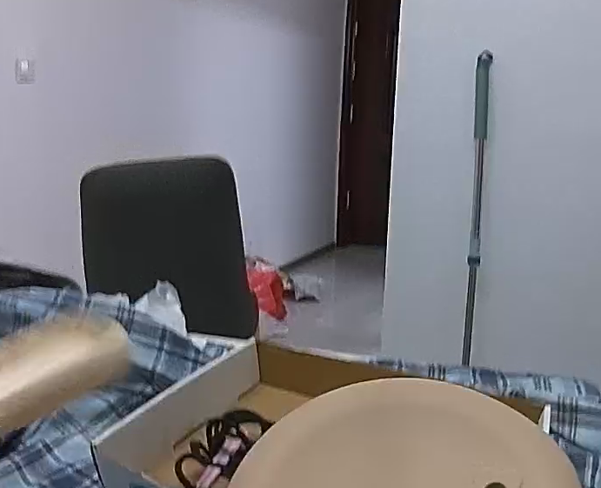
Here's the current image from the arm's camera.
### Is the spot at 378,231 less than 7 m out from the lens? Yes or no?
yes

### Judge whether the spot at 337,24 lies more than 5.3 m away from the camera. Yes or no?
no

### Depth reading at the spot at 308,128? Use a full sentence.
Relative to the camera, the spot at 308,128 sits at a depth of 3.82 m.

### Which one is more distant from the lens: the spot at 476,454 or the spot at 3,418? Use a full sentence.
Out of the spot at 476,454 and the spot at 3,418, the one further from the camera is the spot at 3,418.

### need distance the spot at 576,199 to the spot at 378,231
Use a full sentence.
The spot at 576,199 and the spot at 378,231 are 3.05 m apart.

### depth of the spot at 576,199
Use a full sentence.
The distance from the camera to the spot at 576,199 comes out to 1.24 m.

